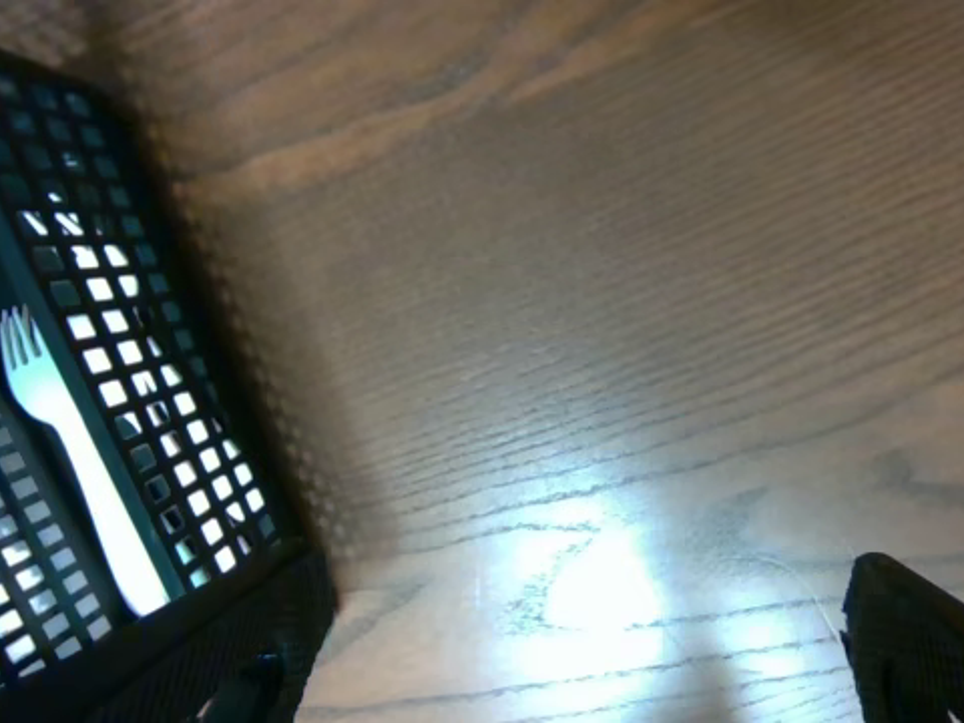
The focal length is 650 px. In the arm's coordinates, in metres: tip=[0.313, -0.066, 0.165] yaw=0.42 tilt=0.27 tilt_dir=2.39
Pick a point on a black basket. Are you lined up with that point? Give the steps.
Black basket: at (59, 223)
Going straight down, the gripper lands at: (630, 365)
Gap right in the picture ~ -0.195 m
Gap up in the picture ~ 0.056 m
Picture right, in the arm's axes = (cos(yaw), sin(yaw)) = (cos(0.42), sin(0.42)) = (0.913, 0.408)
Picture up, in the arm's axes = (-sin(yaw), cos(yaw)) = (-0.408, 0.913)
Move = gap right * picture right + gap up * picture up = -0.195 * (0.913, 0.408) + 0.056 * (-0.408, 0.913) = (-0.201, -0.028) m
Goal = tip + move = (0.313, -0.066) + (-0.201, -0.028) = (0.112, -0.094) m
Distance to move = sqrt((-0.201)**2 + (-0.028)**2) = 0.203 m
Lined up (within 0.02 m)? 0.203 >= 0.02, so no
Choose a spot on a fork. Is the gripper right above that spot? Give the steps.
Fork: at (37, 384)
Going straight down, the gripper lands at: (630, 365)
Gap right in the picture ~ -0.262 m
Gap up in the picture ~ -0.012 m
Picture right, in the arm's axes = (cos(yaw), sin(yaw)) = (cos(0.42), sin(0.42)) = (0.913, 0.408)
Picture up, in the arm's axes = (-sin(yaw), cos(yaw)) = (-0.408, 0.913)
Move = gap right * picture right + gap up * picture up = -0.262 * (0.913, 0.408) + (-0.012) * (-0.408, 0.913) = (-0.234, -0.118) m
Goal = tip + move = (0.313, -0.066) + (-0.234, -0.118) = (0.079, -0.184) m
Distance to move = sqrt((-0.234)**2 + (-0.118)**2) = 0.262 m
Lined up (within 0.02 m)? 0.262 >= 0.02, so no
